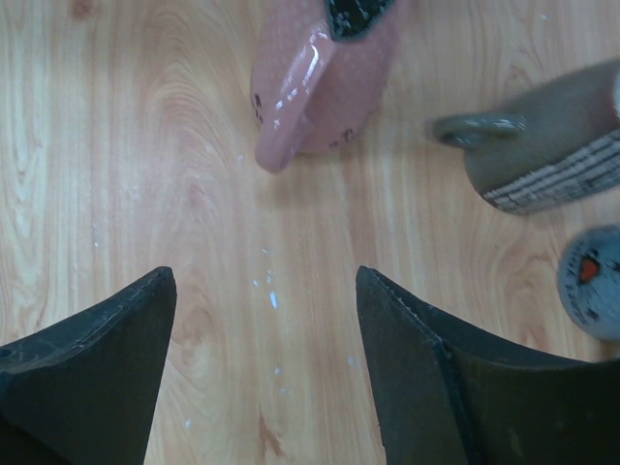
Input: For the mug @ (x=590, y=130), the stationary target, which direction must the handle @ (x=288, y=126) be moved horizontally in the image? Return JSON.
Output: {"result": "right"}
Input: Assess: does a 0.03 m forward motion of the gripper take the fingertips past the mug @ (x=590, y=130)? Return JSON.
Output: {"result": false}
